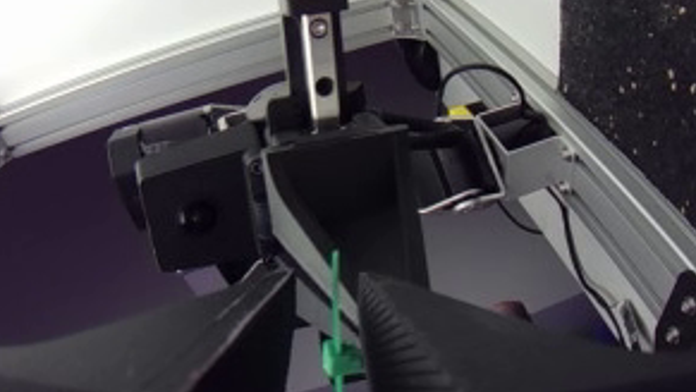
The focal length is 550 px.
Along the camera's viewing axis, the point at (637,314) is 47.2 cm out.
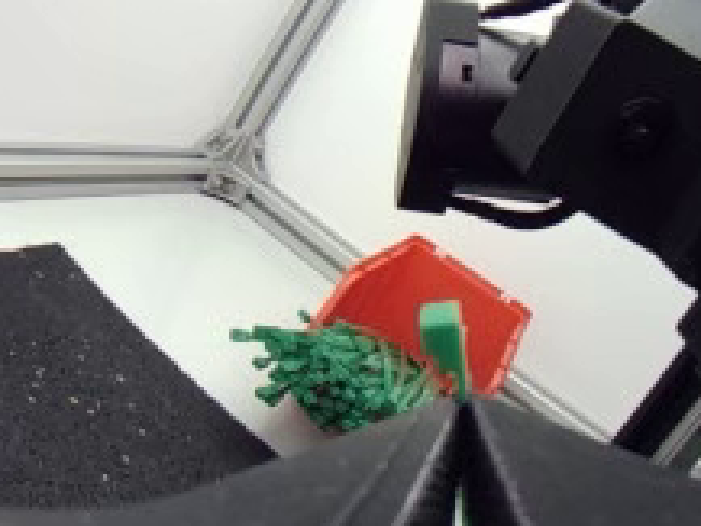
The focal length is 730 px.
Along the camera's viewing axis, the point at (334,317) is 56.8 cm out.
